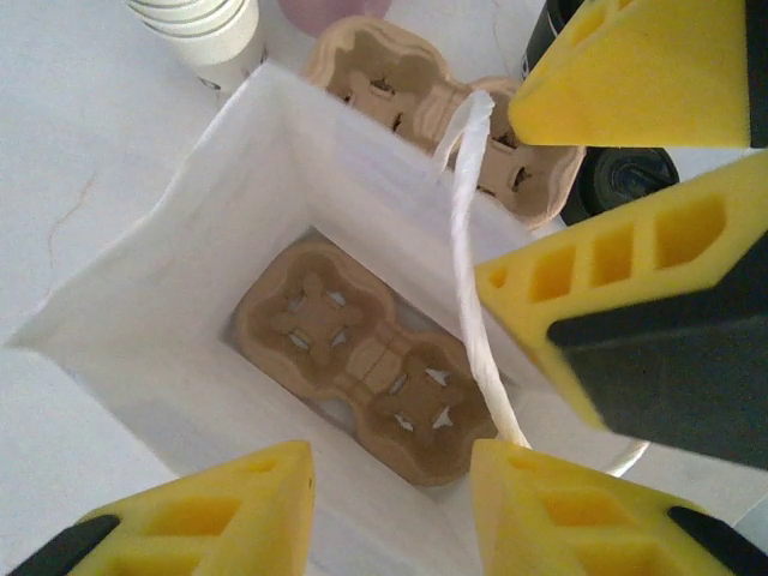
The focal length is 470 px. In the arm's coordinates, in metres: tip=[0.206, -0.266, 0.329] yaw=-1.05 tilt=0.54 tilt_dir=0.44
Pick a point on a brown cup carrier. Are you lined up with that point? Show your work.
Brown cup carrier: at (360, 360)
Going straight down, the gripper lands at: (374, 363)
Gap right in the image ≈ -0.010 m
Gap up in the image ≈ 0.002 m
Image right, in the arm's axes = (cos(yaw), sin(yaw)) = (cos(-1.05), sin(-1.05)) = (0.498, -0.867)
Image up, in the arm's axes = (-sin(yaw), cos(yaw)) = (0.867, 0.498)
Move = gap right · image right + gap up · image up = -0.010 · (0.498, -0.867) + 0.002 · (0.867, 0.498) = (-0.003, 0.010) m
New position = tip + move = (0.206, -0.266) + (-0.003, 0.010) = (0.203, -0.256) m
Distance to move = √((-0.003)² + 0.010²) = 0.010 m
Lined up (within 0.02 m)? 0.010 < 0.02, so yes
